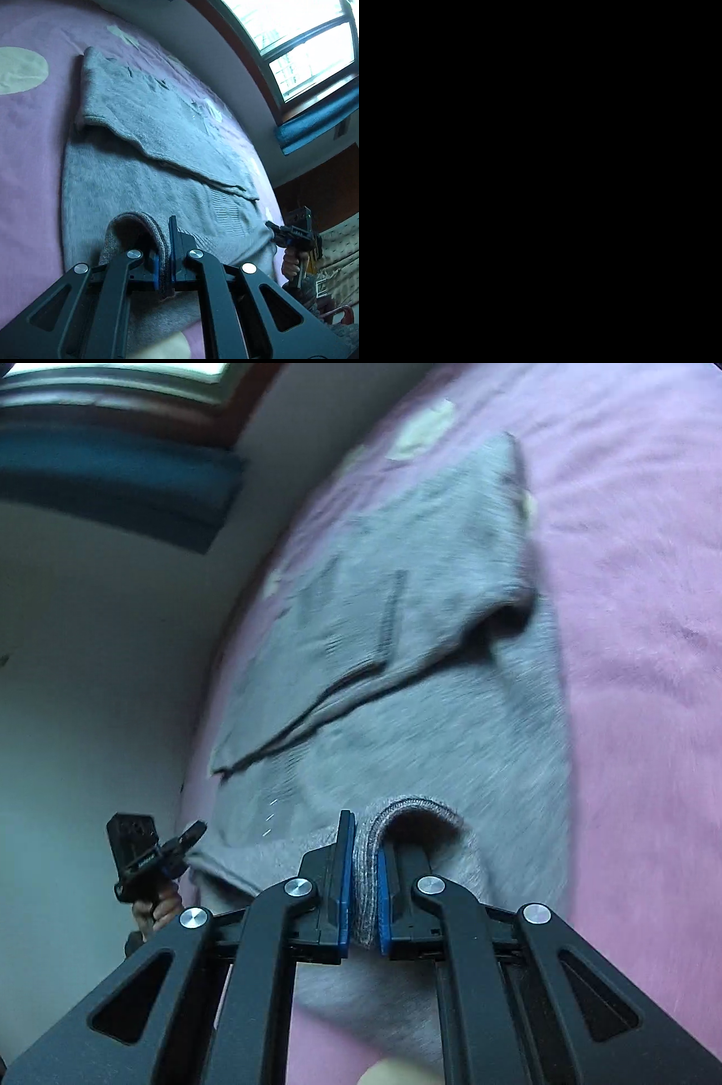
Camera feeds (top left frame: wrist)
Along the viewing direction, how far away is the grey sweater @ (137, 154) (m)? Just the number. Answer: 0.164
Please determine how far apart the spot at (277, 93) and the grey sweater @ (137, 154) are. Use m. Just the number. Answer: 1.207
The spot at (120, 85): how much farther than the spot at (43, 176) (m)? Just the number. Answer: 0.110
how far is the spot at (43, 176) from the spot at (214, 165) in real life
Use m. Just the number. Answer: 0.262
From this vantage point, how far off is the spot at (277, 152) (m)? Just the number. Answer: 1.436
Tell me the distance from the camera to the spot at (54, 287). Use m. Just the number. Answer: 0.044
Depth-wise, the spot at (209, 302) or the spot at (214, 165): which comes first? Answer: spot at (209, 302)
